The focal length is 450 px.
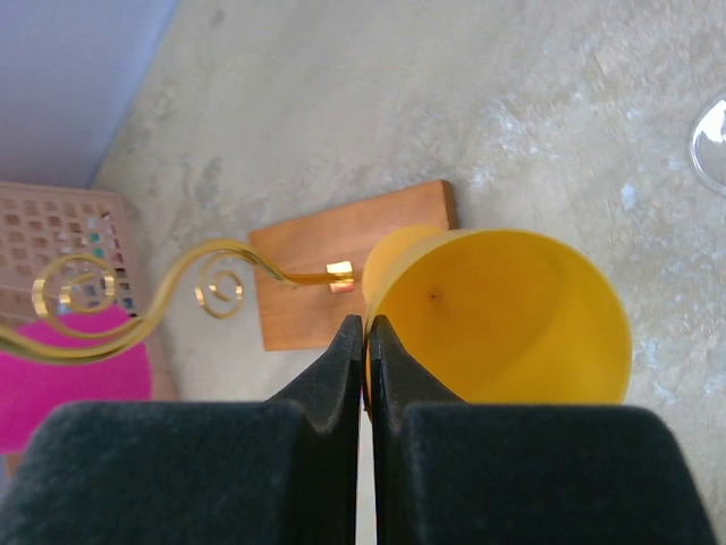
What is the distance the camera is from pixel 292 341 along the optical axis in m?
0.421

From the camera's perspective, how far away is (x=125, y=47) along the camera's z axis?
0.552 m

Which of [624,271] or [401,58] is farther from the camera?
[401,58]

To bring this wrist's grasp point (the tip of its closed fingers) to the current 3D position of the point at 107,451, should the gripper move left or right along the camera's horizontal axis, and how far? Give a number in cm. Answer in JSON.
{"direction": "left", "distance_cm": 1.8}

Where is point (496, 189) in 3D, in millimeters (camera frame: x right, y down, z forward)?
(93, -66, 330)

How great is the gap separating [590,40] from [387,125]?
0.159m

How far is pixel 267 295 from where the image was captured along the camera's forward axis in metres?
0.435

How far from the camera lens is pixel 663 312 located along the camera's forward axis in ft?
0.911

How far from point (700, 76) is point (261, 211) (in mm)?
372

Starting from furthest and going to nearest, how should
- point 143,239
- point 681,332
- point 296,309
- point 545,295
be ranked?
point 143,239 > point 296,309 > point 681,332 > point 545,295

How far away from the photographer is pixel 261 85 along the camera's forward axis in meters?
0.451

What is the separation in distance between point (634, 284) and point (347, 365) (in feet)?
0.840

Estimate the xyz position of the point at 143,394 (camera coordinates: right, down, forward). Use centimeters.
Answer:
(-14.9, 7.6, 29.0)

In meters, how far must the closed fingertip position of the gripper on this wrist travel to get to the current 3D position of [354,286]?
0.230

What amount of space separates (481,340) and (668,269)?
171mm

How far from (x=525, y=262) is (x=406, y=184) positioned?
0.720 feet

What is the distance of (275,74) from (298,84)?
1.39 inches

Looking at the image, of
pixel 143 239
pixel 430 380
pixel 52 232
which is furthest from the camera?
pixel 143 239

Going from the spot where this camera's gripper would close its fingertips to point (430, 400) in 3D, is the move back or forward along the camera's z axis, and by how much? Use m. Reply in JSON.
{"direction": "back", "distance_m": 0.069}

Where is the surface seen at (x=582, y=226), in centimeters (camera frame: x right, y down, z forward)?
(14.3, -3.5, 30.0)

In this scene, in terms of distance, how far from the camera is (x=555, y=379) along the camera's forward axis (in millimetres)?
166

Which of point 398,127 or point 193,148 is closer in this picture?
point 398,127

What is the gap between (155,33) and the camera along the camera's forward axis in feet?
1.786

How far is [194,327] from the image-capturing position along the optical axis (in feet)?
1.748

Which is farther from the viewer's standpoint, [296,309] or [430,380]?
[296,309]

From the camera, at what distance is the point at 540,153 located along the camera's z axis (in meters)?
0.311

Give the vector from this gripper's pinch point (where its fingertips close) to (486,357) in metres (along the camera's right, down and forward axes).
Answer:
(0.048, 0.016, 0.030)
